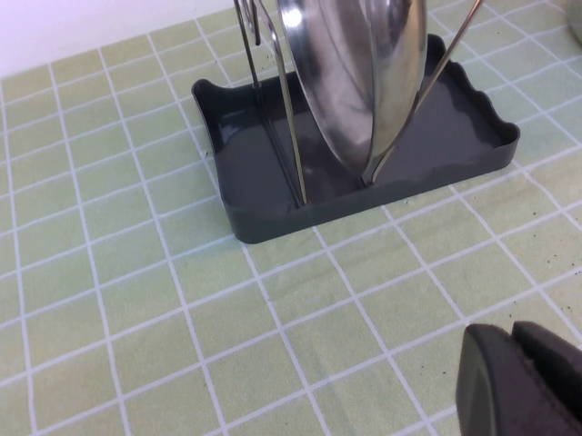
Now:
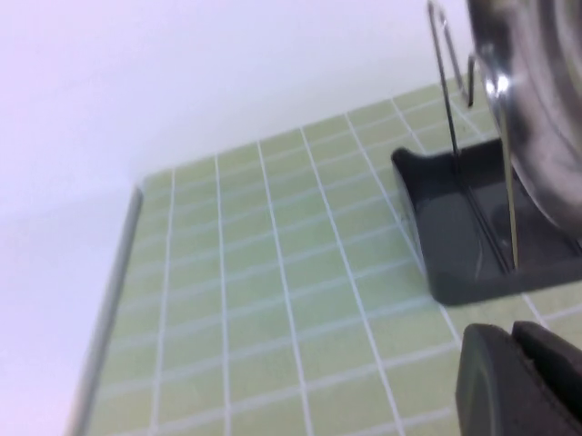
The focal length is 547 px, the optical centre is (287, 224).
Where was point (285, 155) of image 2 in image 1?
[82, 81]
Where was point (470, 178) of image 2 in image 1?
[271, 111]
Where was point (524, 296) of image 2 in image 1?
[314, 228]
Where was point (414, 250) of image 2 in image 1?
[218, 187]
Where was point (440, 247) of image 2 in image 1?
[243, 183]
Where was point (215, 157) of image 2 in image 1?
[0, 82]
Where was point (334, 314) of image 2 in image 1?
[139, 259]
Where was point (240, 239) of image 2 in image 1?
[33, 181]
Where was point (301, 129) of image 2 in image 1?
[99, 51]
